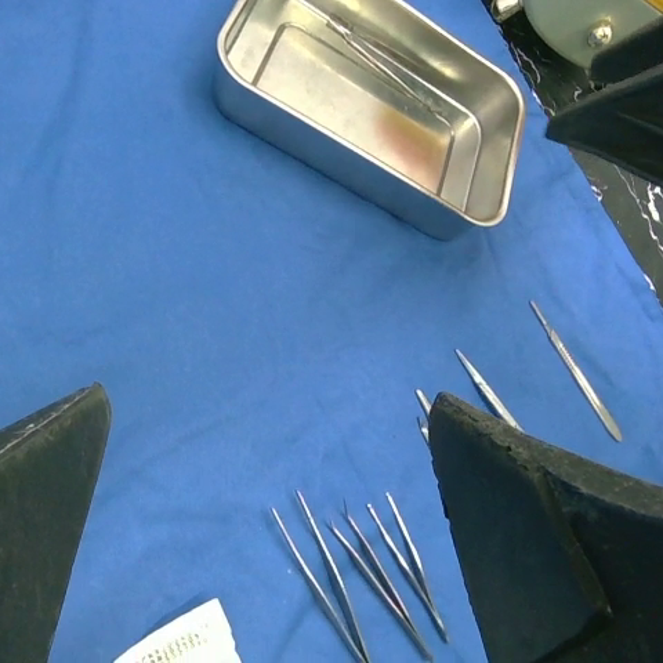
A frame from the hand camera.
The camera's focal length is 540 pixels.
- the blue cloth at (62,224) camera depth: 320 mm.
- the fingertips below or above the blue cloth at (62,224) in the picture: Below.
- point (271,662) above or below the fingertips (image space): Below.
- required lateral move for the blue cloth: Left.
